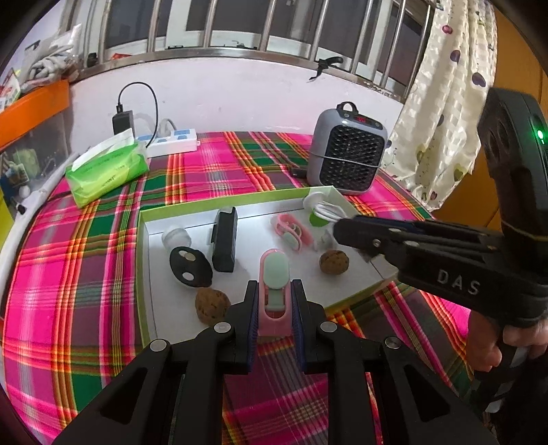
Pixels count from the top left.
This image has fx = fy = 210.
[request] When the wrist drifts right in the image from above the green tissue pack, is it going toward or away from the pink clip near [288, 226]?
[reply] toward
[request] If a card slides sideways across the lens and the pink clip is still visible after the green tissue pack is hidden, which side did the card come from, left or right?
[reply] left
